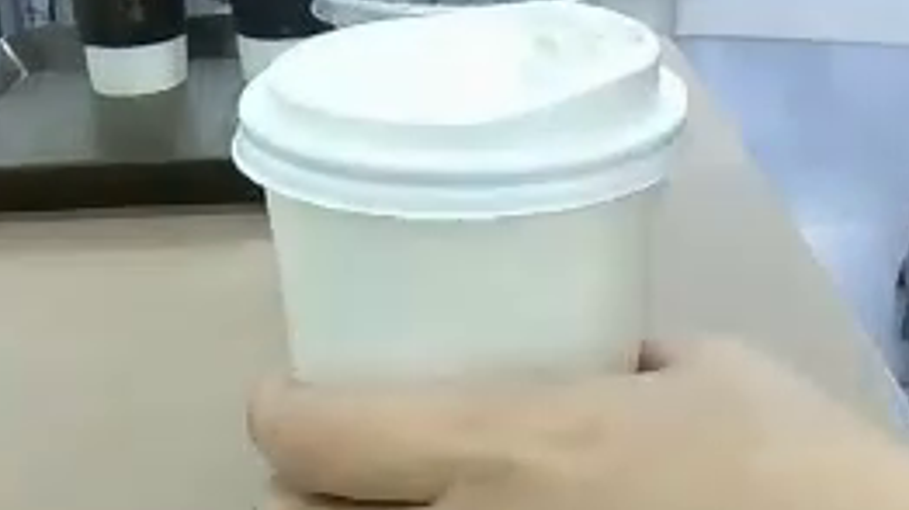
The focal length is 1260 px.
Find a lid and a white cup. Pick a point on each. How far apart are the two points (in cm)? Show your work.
Lid: at (522, 112), depth ≈ 20.6 cm
White cup: at (459, 168), depth ≈ 20.5 cm
Difference across the image ≈ 1.4 cm
Depth difference = 20.6 − 20.5 = 0.1 cm
Total distance = √(difference across the image² + depth difference²) = √(1.4² + 0.1²) = 1.4 cm
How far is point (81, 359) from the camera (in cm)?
48.2
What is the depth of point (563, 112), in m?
0.21
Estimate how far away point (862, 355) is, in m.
0.47
